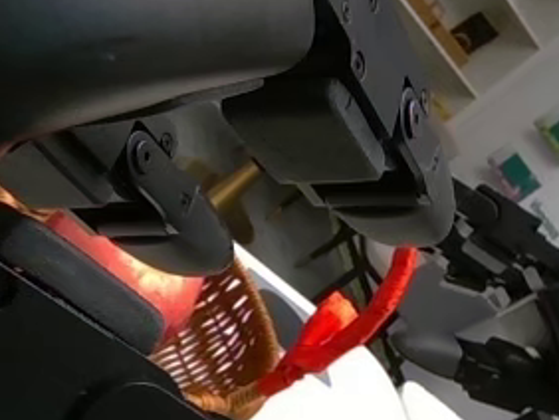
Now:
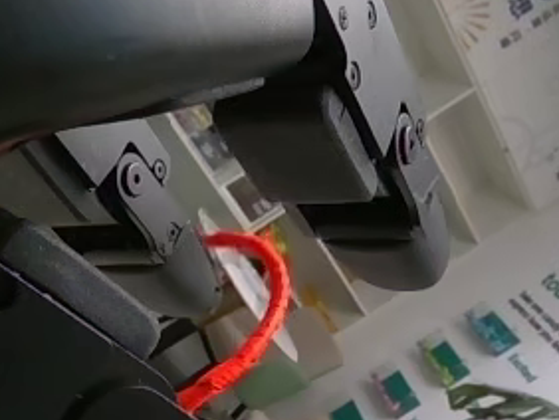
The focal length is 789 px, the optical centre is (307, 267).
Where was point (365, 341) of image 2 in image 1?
[480, 126]
